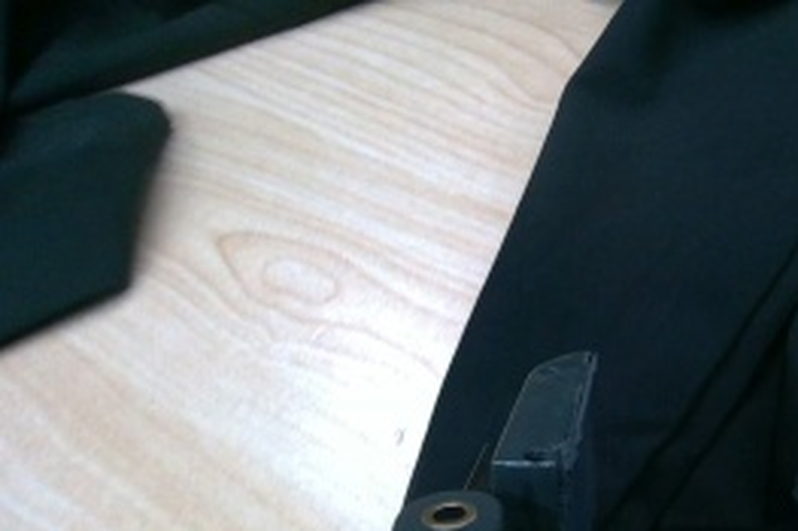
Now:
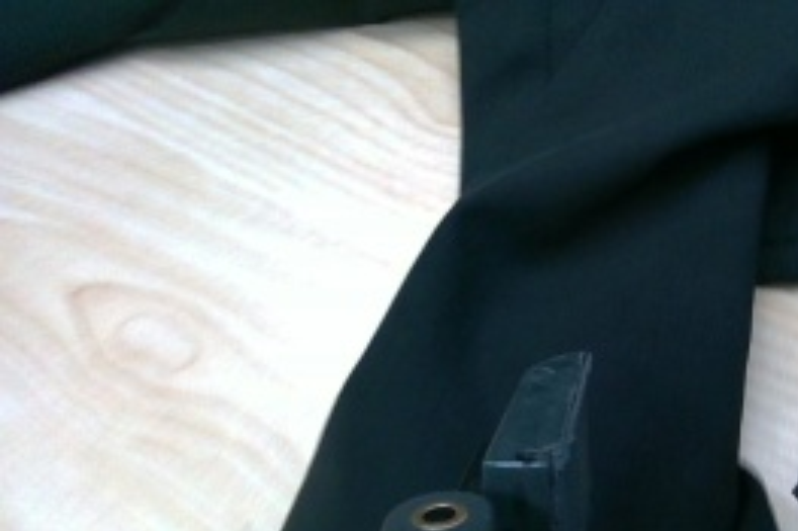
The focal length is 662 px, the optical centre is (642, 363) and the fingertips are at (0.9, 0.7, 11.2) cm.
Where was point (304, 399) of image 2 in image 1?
[440, 324]
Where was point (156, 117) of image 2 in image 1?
[274, 94]
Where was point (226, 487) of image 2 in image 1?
[375, 398]
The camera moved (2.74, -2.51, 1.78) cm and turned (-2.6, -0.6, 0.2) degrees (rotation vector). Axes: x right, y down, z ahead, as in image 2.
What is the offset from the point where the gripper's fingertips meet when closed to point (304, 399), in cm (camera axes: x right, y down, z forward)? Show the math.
In image 1: (440, 324)
Lens distortion: small
Without the rotation = (440, 324) rotated by (2.6, 0.6, -0.2) degrees = (447, 295)
Disparity in x = 447 - 304 = 143 px
Pixels from centre = 447 - 642 = -195 px
Depth = (focal length * move right - pixels from centre * move ahead) / disparity = (662 * 2.74 - (-195) * 1.78) / 143 = (1813.88 - (-347.1)) / 143 = 2160.98 / 143 = 15.1 cm
Right of the camera = (x - centre x) * depth / focal length = (304 - 642) * 15.1 / 662 = -7.7 cm
Down from the camera = (y - centre y) * depth / focal length = (399 - 363) * 15.1 / 662 = 0.8 cm
From the fingertips = (right, down, depth) - fingertips = (-7.7, 0.8, 15.1) - (0.9, 0.7, 11.2) = (-8.6, 0.1, 3.9) cm
Between the fingers? no
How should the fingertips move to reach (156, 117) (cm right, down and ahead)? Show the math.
In image 1: (274, 94)
Lens distortion: small
Without the rotation = (274, 94) rotated by (2.6, 0.6, -0.2) degrees = (275, 61)
Disparity in x = 275 - 156 = 119 px
Pixels from centre = 275 - 642 = -367 px
Depth = (focal length * move right - pixels from centre * move ahead) / disparity = (662 * 2.74 - (-367) * 1.78) / 119 = (1813.88 - (-653.26)) / 119 = 2467.14 / 119 = 20.7 cm
Right of the camera: about -15.4 cm
Down from the camera: about -7.8 cm
From the fingertips = (right, down, depth) - fingertips = (-15.4, -7.8, 20.7) - (0.9, 0.7, 11.2) = (-16.3, -8.5, 9.5) cm
Between the fingers? no
